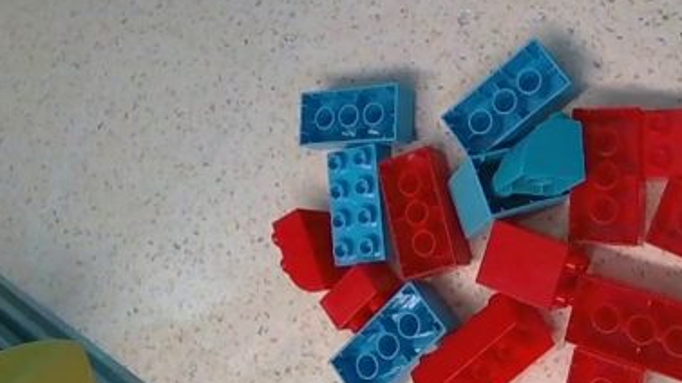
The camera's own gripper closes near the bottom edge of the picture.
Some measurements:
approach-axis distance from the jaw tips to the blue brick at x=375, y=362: 0.198 m.
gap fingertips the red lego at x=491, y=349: 0.245 m.
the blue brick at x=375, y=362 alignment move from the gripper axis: Left: 0.031 m, down: 0.201 m.
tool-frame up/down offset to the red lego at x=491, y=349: Down: 0.170 m.
